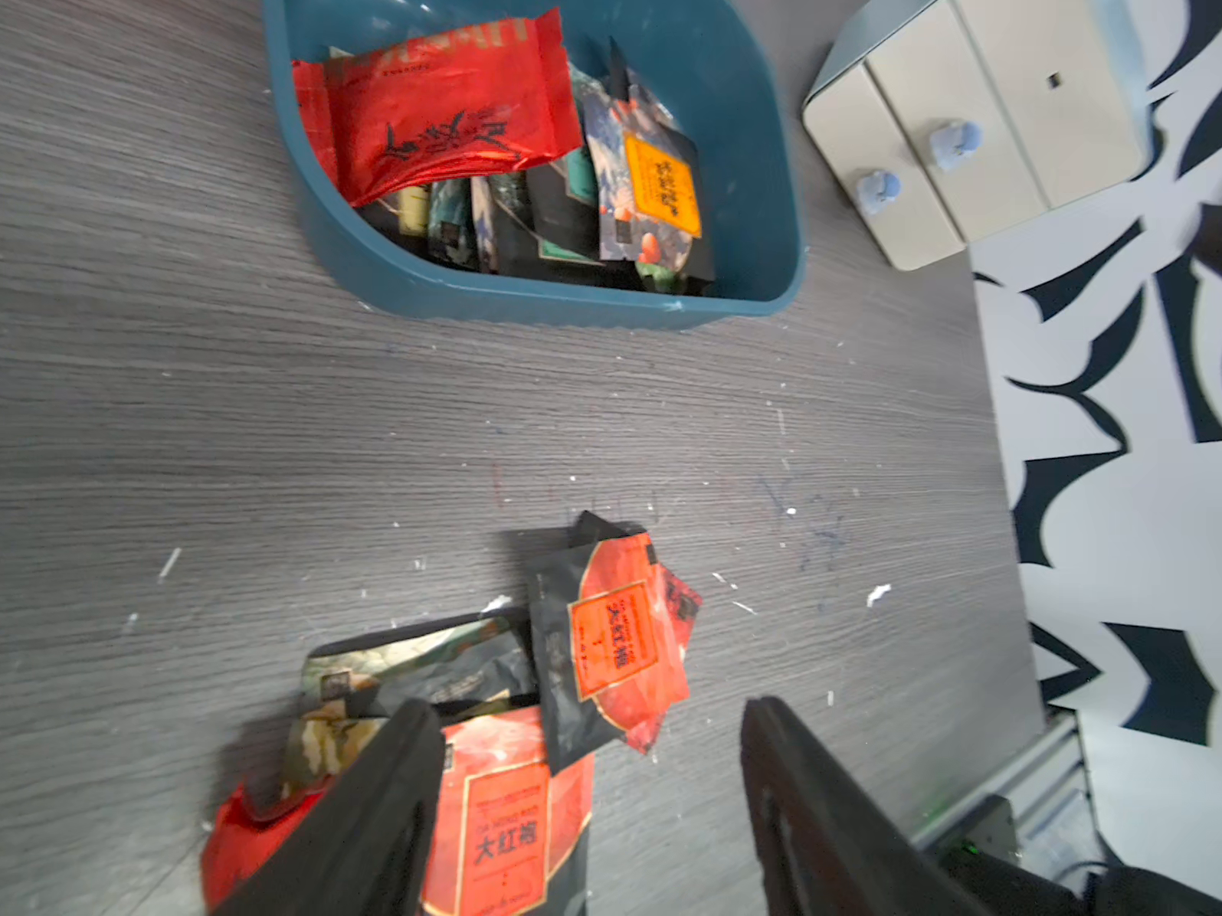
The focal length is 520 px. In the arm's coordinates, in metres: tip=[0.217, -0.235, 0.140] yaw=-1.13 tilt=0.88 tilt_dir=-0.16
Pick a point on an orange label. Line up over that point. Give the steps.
Orange label: at (611, 617)
Going straight down, the gripper lands at: (396, 652)
Offset right in the picture ≈ 0.091 m
Offset up in the picture ≈ 0.008 m
Picture right, in the arm's axes = (cos(yaw), sin(yaw)) = (cos(-1.13), sin(-1.13)) = (0.427, -0.904)
Picture up, in the arm's axes = (-sin(yaw), cos(yaw)) = (0.904, 0.427)
Move = offset right · picture right + offset up · picture up = 0.091 · (0.427, -0.904) + 0.008 · (0.904, 0.427) = (0.046, -0.079) m
Goal = tip + move = (0.217, -0.235) + (0.046, -0.079) = (0.263, -0.314) m
Length of the move = √(0.046² + (-0.079)²) = 0.091 m
Lined up before the move (within 0.02 m)? 0.091 ≥ 0.02, so no
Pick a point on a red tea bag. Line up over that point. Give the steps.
Red tea bag: at (453, 103)
Going straight down, the gripper lands at: (396, 652)
Offset right in the picture ≈ -0.005 m (as if seen from straight overhead; perspective puts the point's pixel right of the landing spot)
Offset up in the picture ≈ 0.188 m
Picture right, in the arm's axes = (cos(yaw), sin(yaw)) = (cos(-1.13), sin(-1.13)) = (0.427, -0.904)
Picture up, in the arm's axes = (-sin(yaw), cos(yaw)) = (0.904, 0.427)
Move = offset right · picture right + offset up · picture up = -0.005 · (0.427, -0.904) + 0.188 · (0.904, 0.427) = (0.168, 0.085) m
Goal = tip + move = (0.217, -0.235) + (0.168, 0.085) = (0.385, -0.150) m
Length of the move = √(0.168² + 0.085²) = 0.188 m
Lined up before the move (within 0.02 m)? 0.188 ≥ 0.02, so no
